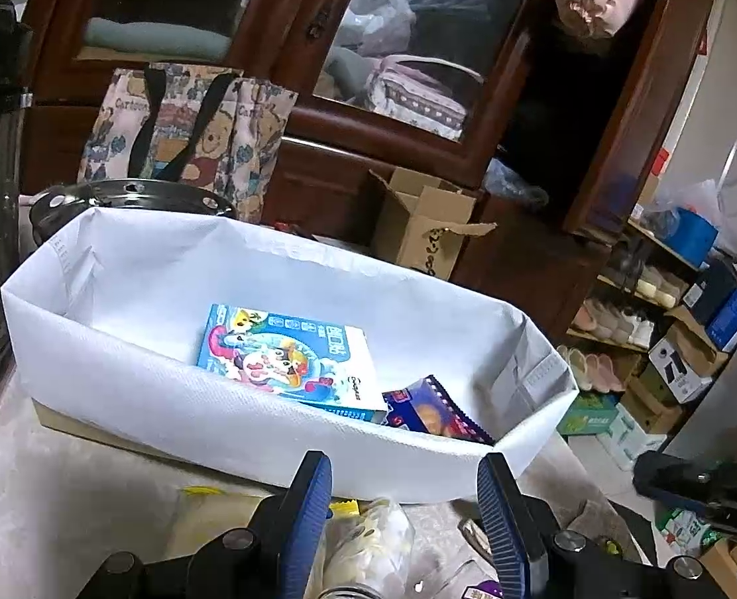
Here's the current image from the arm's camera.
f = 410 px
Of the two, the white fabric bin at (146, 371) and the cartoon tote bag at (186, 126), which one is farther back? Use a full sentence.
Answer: Of the two, the white fabric bin at (146, 371) and the cartoon tote bag at (186, 126), the farther is the cartoon tote bag.
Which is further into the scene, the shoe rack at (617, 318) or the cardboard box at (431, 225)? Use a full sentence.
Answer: Given the shoe rack at (617, 318) and the cardboard box at (431, 225), the farther one from the lens is the shoe rack.
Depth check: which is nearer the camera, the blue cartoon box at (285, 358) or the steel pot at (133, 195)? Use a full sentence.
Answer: Comparing the blue cartoon box at (285, 358) and the steel pot at (133, 195), the smaller distance from the camera belongs to the blue cartoon box.
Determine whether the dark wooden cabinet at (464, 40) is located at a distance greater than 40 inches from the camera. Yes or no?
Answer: No.
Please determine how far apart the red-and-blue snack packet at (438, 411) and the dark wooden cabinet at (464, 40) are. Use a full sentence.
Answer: Going straight from the red-and-blue snack packet at (438, 411) to the dark wooden cabinet at (464, 40) covers 24.8 inches.
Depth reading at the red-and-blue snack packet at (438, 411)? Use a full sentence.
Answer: Measured from the camera, the red-and-blue snack packet at (438, 411) is 11.4 inches away.
